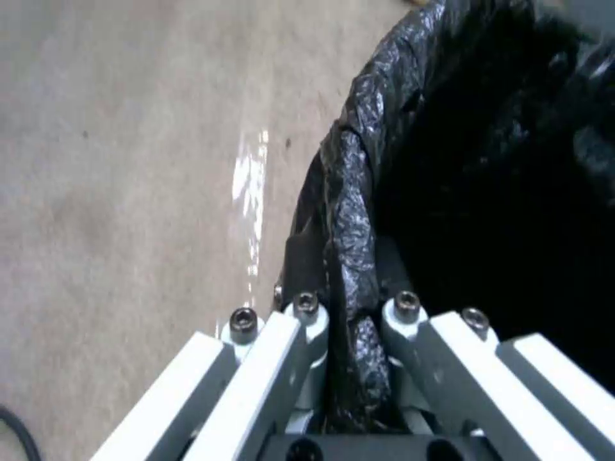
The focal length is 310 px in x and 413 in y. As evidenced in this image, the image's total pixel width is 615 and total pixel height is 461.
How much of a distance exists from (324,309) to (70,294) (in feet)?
1.246

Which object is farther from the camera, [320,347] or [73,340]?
[73,340]

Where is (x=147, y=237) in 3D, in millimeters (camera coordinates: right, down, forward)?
(-204, 8, 393)

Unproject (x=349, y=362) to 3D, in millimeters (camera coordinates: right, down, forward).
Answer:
(12, 29, 89)

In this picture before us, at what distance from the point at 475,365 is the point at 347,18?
0.663 metres

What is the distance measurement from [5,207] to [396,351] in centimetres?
48.9

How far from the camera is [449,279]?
0.762ft

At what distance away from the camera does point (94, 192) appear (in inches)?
15.87

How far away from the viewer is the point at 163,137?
1.487 feet

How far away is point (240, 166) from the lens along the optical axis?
0.456 metres

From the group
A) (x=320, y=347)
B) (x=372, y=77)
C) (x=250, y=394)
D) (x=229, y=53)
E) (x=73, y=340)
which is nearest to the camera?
(x=250, y=394)

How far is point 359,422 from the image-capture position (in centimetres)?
8.8

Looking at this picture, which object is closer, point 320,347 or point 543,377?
point 543,377

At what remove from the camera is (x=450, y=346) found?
7.2 centimetres

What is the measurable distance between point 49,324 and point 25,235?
0.095 metres

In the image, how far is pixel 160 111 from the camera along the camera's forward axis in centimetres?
47.0

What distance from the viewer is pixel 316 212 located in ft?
0.405

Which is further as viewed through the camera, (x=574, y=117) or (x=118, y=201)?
(x=118, y=201)

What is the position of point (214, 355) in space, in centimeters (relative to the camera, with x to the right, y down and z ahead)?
(-2.3, 2.3, 7.7)

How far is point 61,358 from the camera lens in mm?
327

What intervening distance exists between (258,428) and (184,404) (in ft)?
0.054

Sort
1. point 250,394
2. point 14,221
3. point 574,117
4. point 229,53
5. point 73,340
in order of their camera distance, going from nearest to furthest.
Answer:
point 250,394, point 574,117, point 73,340, point 14,221, point 229,53

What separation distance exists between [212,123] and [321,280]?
42.6cm
